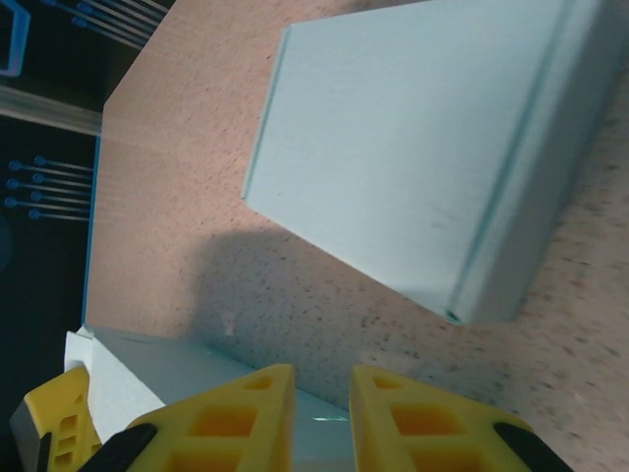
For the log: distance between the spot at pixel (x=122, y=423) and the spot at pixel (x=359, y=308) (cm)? It's about 13.5 cm.
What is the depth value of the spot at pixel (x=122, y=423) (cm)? I'd say 19.5 cm.
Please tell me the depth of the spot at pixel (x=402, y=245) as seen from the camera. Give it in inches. About 5.4 in from the camera.
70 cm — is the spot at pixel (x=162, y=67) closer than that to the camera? yep
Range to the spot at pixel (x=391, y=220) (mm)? Roughly 140 mm from the viewpoint.
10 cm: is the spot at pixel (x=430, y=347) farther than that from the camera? yep
